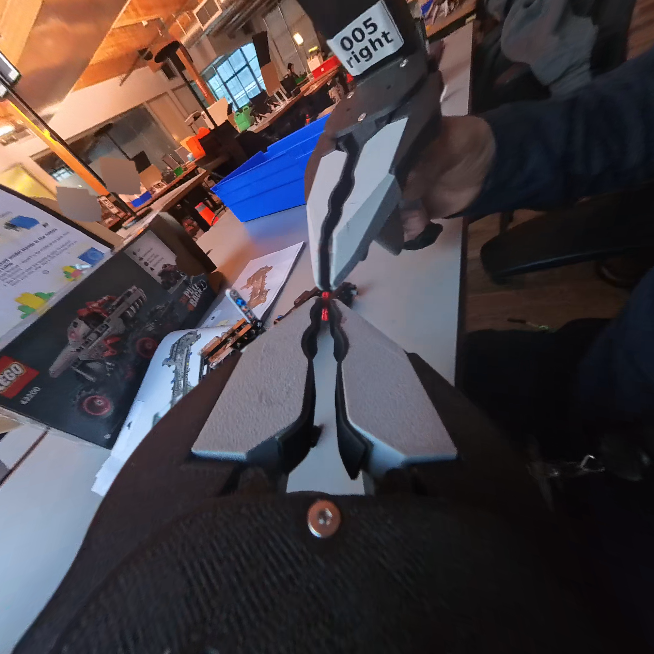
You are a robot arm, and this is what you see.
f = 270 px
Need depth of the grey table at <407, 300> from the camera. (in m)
0.255 meters
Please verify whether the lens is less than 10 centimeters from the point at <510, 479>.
yes
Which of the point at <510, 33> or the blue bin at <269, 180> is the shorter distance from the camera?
the blue bin at <269, 180>
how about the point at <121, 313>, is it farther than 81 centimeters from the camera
no
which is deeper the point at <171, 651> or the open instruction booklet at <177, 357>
the open instruction booklet at <177, 357>
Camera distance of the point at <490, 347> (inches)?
14.1 inches
